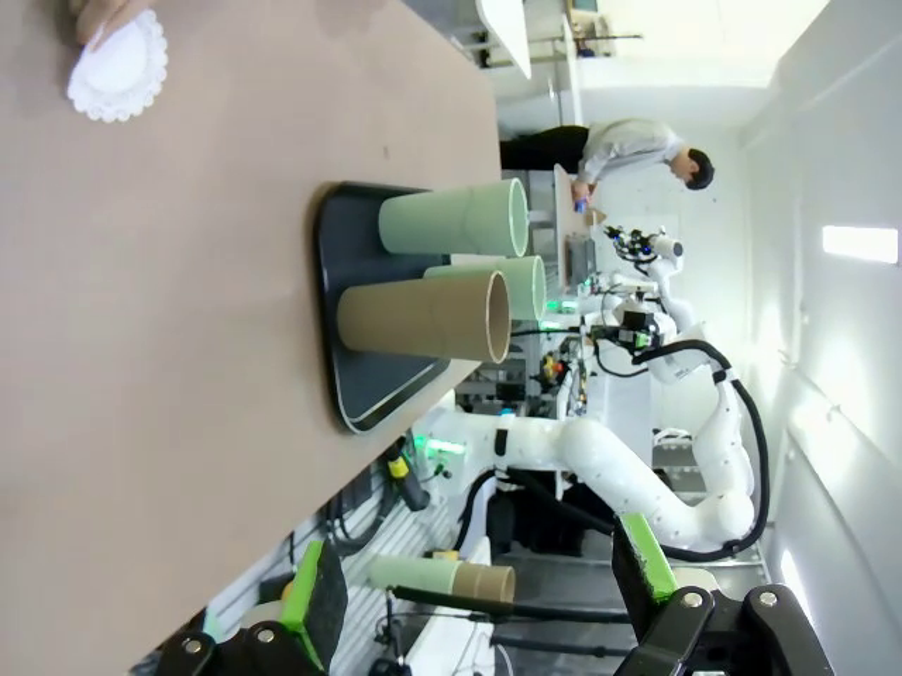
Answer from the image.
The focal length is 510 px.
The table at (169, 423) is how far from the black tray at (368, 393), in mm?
277 mm
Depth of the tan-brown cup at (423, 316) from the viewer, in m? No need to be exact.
0.46 m
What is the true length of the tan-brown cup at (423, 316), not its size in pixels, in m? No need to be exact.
0.17 m
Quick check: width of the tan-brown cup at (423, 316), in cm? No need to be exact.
7 cm
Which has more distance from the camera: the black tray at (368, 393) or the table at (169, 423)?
the black tray
